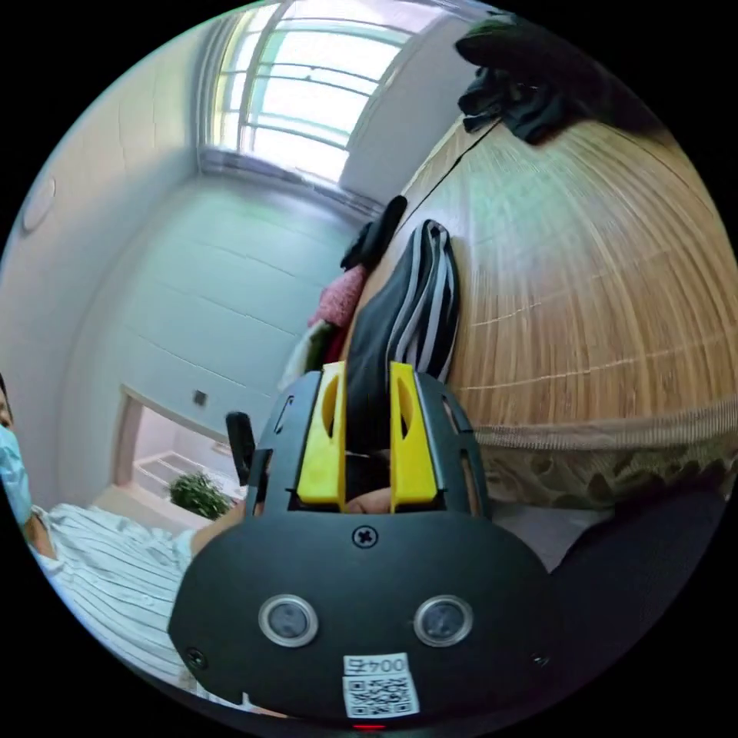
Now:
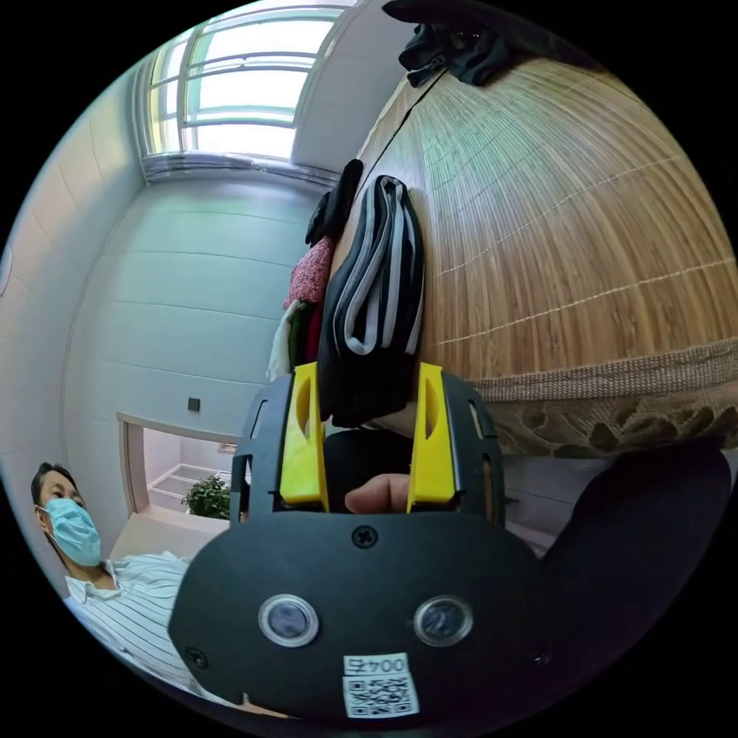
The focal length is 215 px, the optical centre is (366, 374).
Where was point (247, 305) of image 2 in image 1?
[273, 315]
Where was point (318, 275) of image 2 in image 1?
[347, 301]
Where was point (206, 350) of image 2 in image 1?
[224, 348]
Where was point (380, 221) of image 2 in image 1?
[426, 265]
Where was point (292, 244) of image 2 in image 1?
[327, 265]
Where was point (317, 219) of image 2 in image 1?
[356, 247]
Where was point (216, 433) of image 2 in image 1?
[215, 430]
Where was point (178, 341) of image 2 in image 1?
[199, 333]
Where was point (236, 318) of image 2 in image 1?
[259, 325]
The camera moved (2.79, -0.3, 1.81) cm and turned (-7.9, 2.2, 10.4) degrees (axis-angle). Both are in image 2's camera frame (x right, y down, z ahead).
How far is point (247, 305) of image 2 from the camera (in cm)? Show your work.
Match in image 1: (273, 315)
Lens distortion: too large to triangulate
Depth by eye ≈ 193.2 cm
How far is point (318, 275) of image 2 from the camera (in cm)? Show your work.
Match in image 1: (347, 301)
Lens distortion: too large to triangulate
Depth by eye ≈ 116.4 cm
